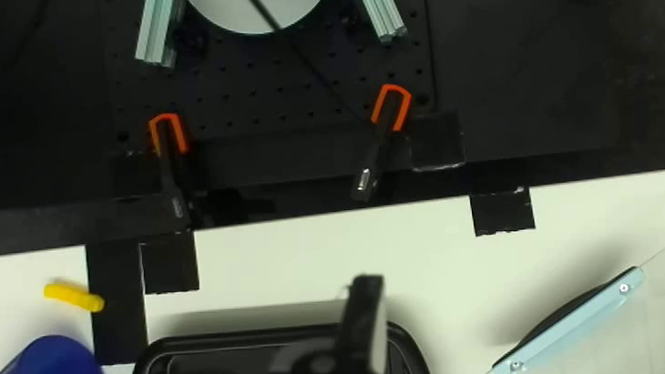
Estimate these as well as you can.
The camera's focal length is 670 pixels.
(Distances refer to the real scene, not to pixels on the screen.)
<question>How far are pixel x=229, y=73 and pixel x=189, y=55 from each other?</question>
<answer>~4.3 cm</answer>
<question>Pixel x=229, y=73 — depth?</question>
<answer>~65.5 cm</answer>
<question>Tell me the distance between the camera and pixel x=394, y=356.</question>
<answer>~54.3 cm</answer>
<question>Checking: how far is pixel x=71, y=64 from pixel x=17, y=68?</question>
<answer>~5.6 cm</answer>
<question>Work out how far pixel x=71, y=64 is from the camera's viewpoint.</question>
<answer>~69.6 cm</answer>
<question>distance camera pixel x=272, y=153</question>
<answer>~64.4 cm</answer>
